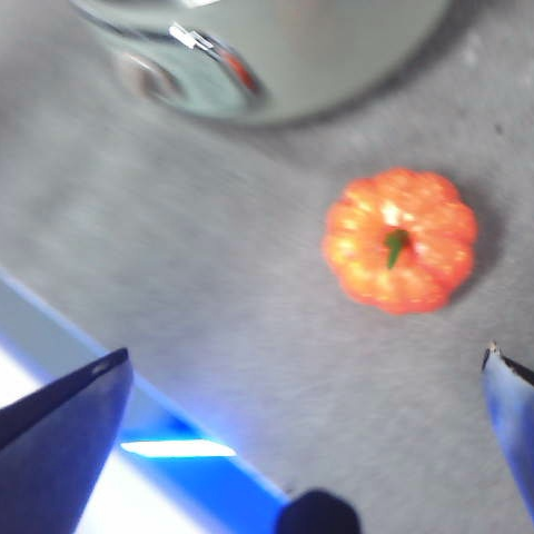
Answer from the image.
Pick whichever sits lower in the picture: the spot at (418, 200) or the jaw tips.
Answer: the jaw tips
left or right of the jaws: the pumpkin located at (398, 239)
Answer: right
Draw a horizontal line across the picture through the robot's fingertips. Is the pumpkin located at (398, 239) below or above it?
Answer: above
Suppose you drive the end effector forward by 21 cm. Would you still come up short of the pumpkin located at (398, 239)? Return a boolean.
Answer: false
